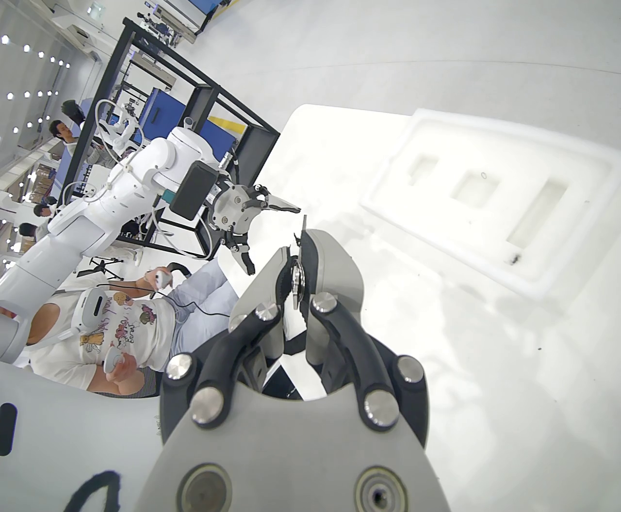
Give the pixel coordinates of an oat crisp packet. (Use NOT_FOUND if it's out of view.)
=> NOT_FOUND
